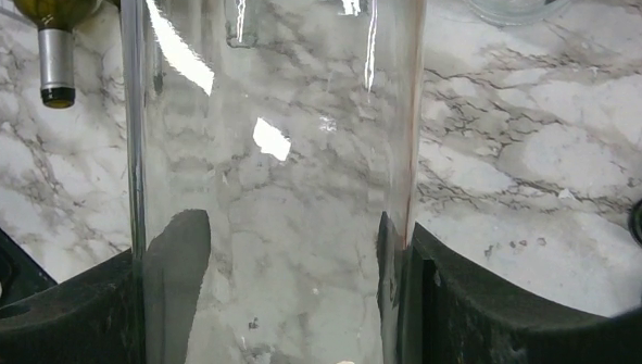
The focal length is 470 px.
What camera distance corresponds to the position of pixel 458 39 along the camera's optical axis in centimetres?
36.5

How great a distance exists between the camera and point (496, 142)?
0.349 meters

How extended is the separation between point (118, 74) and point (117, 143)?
0.071m

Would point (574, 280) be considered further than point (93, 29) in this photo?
No

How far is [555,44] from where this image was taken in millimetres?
343

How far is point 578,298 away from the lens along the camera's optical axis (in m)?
0.325

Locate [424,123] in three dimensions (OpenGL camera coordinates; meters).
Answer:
(0.080, 0.046, -0.367)

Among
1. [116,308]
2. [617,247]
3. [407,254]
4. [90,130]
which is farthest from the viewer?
[90,130]

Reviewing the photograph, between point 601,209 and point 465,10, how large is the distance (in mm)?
177

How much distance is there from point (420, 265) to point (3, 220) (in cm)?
52.7

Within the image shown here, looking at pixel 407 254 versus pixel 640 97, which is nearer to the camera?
pixel 407 254

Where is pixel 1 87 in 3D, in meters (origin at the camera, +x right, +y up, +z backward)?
(-0.356, 0.105, -0.510)

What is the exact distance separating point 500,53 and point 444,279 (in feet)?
1.019

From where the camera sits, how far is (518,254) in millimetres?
339

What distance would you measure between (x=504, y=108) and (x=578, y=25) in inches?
3.11

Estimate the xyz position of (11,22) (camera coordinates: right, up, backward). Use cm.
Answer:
(-35.1, 18.1, -51.5)

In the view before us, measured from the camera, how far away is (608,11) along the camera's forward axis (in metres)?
0.334

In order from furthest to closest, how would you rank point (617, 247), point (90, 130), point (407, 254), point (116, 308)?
1. point (90, 130)
2. point (617, 247)
3. point (407, 254)
4. point (116, 308)

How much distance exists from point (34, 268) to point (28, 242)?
0.028 m

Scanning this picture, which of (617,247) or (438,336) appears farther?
(617,247)

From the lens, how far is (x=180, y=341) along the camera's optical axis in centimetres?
9.9

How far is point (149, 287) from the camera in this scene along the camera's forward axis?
3.74 inches

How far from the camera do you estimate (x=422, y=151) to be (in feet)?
1.199
